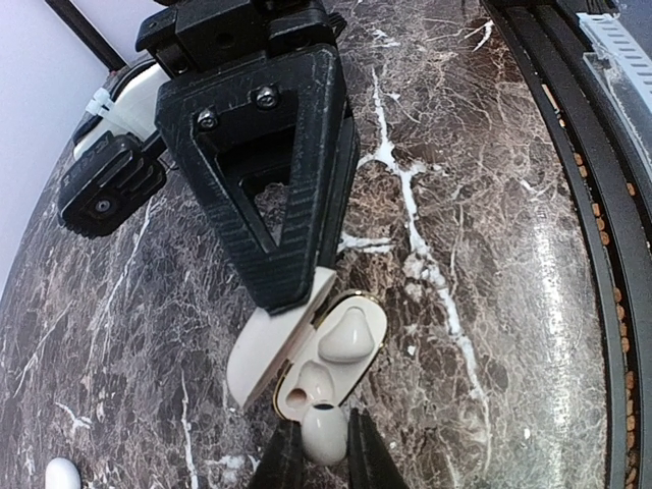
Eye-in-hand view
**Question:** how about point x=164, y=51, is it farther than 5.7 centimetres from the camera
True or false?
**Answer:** True.

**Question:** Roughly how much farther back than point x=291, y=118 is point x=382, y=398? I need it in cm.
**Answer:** Approx. 4.7 centimetres.

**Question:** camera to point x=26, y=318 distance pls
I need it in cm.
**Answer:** Approx. 32.9 centimetres.

